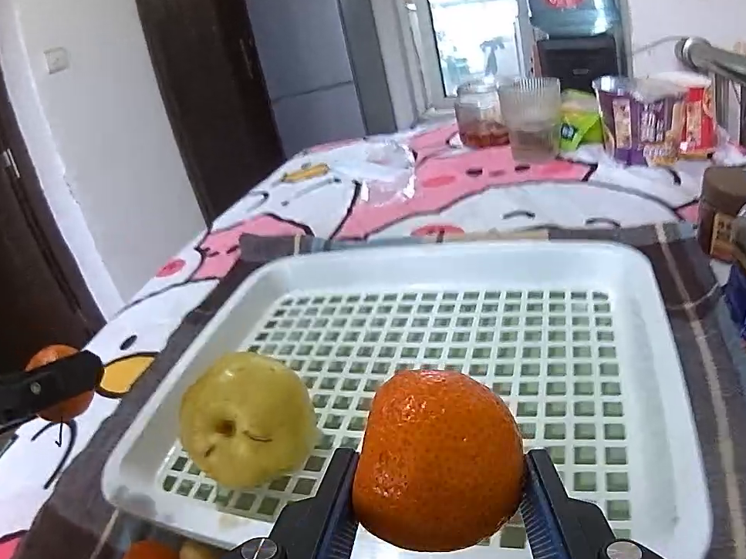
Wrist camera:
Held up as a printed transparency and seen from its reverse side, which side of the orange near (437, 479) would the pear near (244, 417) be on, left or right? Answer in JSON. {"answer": "right"}
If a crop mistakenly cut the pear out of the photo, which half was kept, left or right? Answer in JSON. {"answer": "right"}
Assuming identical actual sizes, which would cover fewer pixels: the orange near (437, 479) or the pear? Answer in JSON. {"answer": "the pear"}
